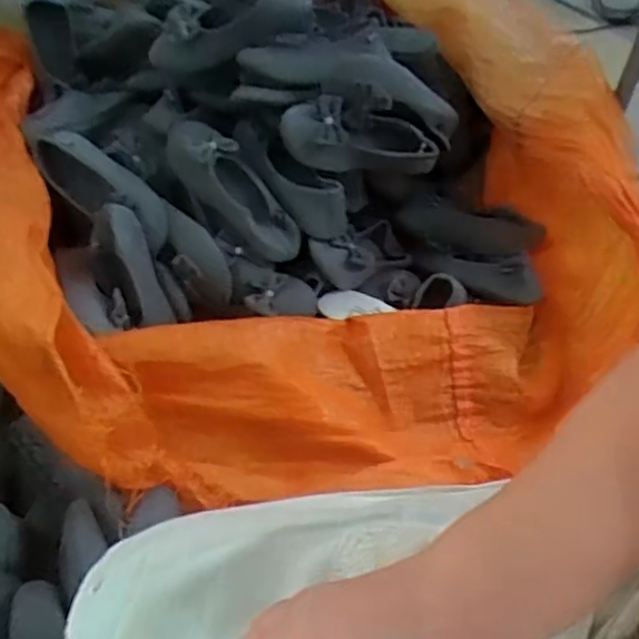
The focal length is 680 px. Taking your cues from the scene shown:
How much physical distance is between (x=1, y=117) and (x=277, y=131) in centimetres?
48.2

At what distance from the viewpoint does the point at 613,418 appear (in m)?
0.296

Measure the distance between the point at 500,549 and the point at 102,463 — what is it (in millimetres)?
509

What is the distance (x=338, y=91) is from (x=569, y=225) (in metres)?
0.433

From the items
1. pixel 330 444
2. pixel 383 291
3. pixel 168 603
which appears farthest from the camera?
pixel 383 291

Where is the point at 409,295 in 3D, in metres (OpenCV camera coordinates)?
(0.135, -0.036, 1.024)

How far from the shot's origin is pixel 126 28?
1.260 metres

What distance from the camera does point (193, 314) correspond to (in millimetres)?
957

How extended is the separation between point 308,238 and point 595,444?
73.0 centimetres

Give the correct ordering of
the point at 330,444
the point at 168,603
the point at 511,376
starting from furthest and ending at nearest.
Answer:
the point at 511,376 → the point at 330,444 → the point at 168,603

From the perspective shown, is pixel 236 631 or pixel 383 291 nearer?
pixel 236 631

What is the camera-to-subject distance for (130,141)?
1053 mm

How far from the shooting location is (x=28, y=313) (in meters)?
0.672

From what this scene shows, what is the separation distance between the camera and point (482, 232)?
112.9cm

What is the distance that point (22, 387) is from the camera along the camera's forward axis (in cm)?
68.1

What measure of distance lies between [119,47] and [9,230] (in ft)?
2.291

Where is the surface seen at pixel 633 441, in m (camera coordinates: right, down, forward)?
(0.136, 0.053, 0.293)

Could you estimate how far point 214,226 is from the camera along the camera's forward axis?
3.285ft

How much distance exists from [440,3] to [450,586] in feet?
4.471

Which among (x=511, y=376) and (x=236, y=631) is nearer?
(x=236, y=631)

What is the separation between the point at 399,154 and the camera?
1.003 metres

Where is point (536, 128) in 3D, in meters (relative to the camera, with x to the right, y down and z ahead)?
(0.334, -0.294, 1.047)
